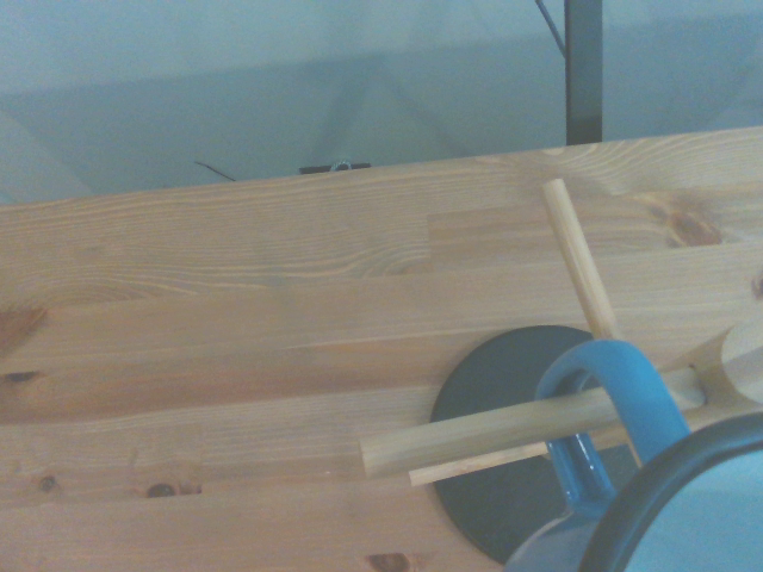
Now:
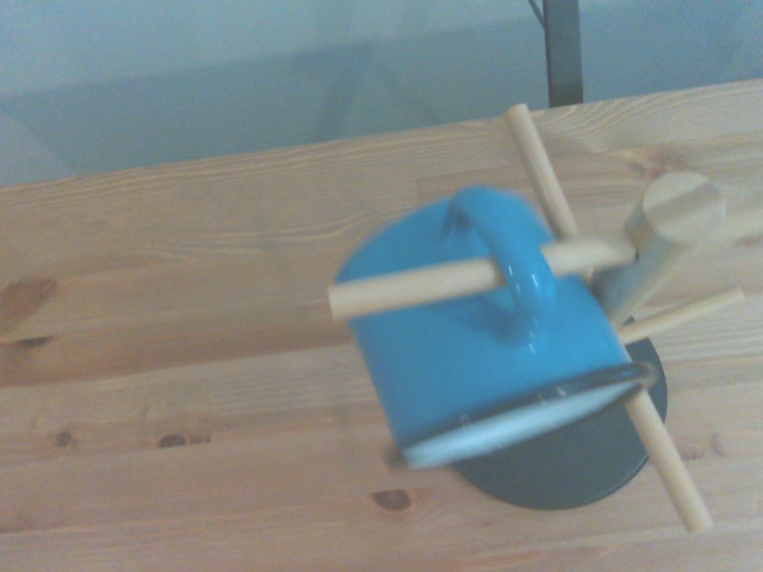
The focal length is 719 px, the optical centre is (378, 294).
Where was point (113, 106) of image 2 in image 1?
[114, 111]
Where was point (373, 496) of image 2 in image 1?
[369, 559]
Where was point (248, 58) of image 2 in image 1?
[254, 67]
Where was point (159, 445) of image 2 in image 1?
[146, 494]
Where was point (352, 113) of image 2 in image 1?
[359, 124]
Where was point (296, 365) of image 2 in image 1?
[294, 412]
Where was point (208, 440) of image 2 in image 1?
[199, 490]
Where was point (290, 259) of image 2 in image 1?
[291, 297]
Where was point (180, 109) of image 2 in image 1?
[182, 115]
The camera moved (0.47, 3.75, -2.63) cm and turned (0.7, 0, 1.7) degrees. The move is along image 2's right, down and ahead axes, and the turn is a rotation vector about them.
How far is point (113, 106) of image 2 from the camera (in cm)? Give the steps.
In image 1: (114, 111)
Lens distortion: small
With the camera's turn undone = (114, 111) rotated by (-0.7, 0, -1.7) degrees = (110, 128)
Parallax in y = 128 - 106 = 22 px
Pixels from centre = 128 - 294 = -166 px
Depth = (focal length · move down - pixels from centre · move ahead) / parallax = (719 · 3.75 - (-166) · (-2.63)) / 22 = (2696.25 - 436.58) / 22 = 2259.67 / 22 = 102.7 cm
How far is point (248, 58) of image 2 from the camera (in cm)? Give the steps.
In image 1: (254, 67)
Lens distortion: small
With the camera's turn undone = (254, 67) rotated by (-0.7, 0, -1.7) degrees = (248, 80)
Parallax in y = 80 - 58 = 22 px
Pixels from centre = 80 - 294 = -214 px
Depth = (focal length · move down - pixels from centre · move ahead) / parallax = (719 · 3.75 - (-214) · (-2.63)) / 22 = (2696.25 - 562.82) / 22 = 2133.43 / 22 = 97.0 cm
